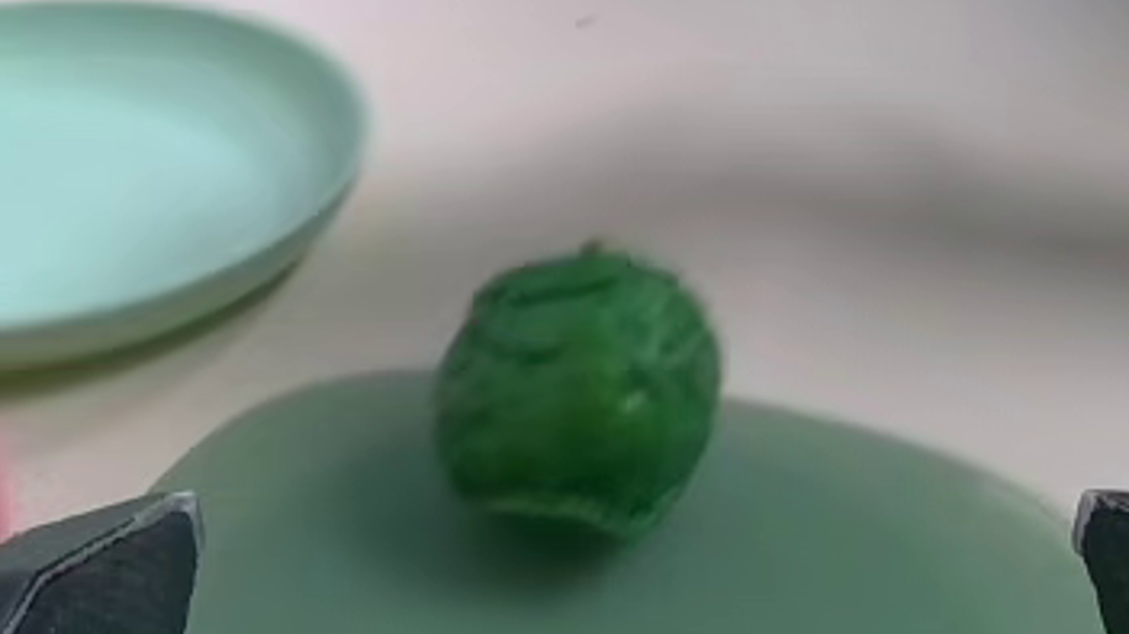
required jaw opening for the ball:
5.3 cm
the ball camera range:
23.0 cm
